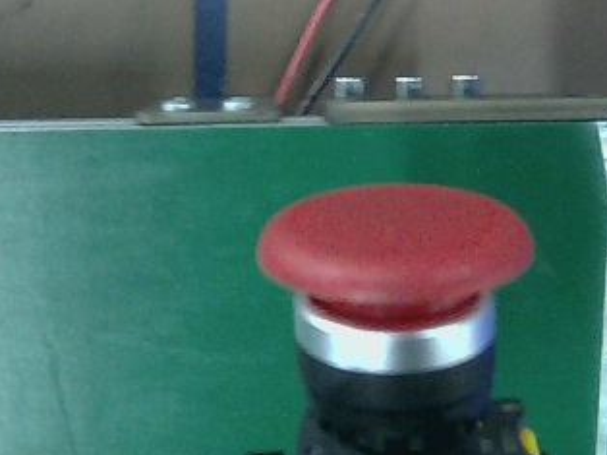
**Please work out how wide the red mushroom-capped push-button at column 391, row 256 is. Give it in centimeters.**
~4.2 cm

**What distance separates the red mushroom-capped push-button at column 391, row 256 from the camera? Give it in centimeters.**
~13.0 cm

